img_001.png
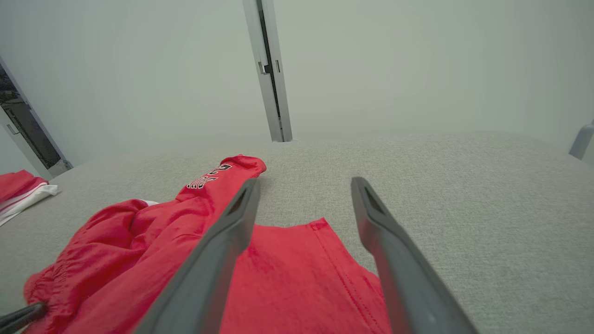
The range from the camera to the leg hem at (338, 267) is 0.182 meters.
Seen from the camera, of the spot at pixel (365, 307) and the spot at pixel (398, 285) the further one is the spot at pixel (365, 307).
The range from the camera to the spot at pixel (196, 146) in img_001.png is 0.868 meters.
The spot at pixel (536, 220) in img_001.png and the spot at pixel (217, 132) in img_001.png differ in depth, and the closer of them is the spot at pixel (536, 220) in img_001.png.
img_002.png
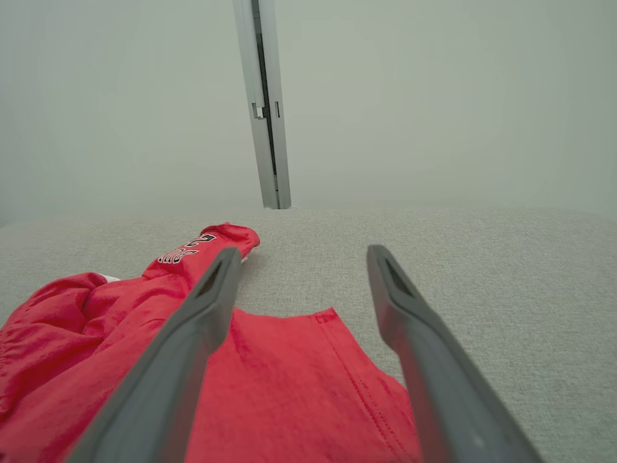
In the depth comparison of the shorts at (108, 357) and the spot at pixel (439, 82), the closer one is the shorts at (108, 357).
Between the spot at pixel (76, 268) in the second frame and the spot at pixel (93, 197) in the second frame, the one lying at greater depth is the spot at pixel (93, 197) in the second frame.
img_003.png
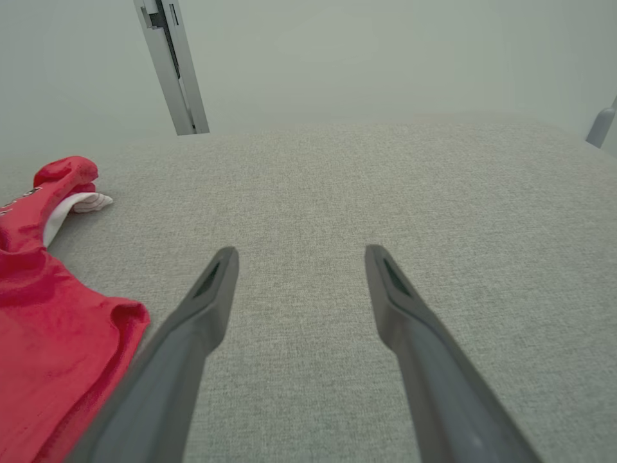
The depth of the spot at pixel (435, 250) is 0.216 meters.
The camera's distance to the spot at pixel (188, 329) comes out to 0.073 meters.
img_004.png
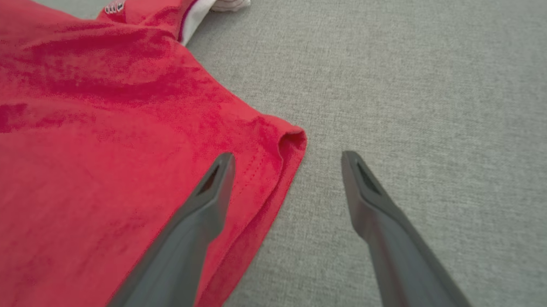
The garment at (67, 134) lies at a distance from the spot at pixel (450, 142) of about 0.205 meters.
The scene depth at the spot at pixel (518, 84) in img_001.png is 0.623 meters.
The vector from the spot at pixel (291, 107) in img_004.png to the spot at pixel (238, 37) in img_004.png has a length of 0.078 meters.
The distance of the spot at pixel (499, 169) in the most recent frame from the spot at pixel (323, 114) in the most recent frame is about 0.088 meters.
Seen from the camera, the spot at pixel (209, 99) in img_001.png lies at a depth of 0.766 meters.
